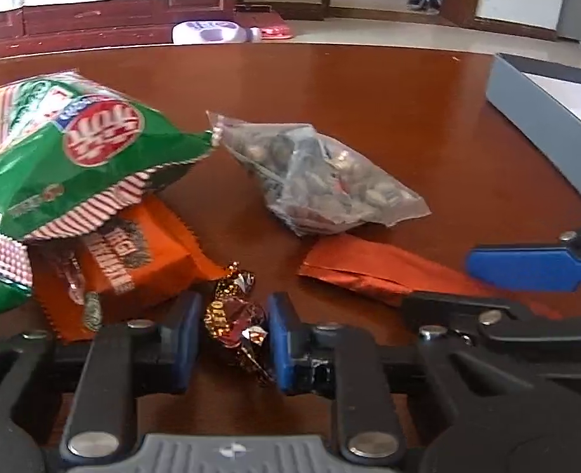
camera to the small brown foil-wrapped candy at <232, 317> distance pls 14.7 centimetres
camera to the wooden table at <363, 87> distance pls 34.9 centimetres
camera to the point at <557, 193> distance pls 26.6 centimetres
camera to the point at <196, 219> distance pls 21.4 centimetres
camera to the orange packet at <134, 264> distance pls 15.6 centimetres
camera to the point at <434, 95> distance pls 35.4 centimetres
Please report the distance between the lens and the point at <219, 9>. 167.6 centimetres
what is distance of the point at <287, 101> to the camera 31.3 centimetres
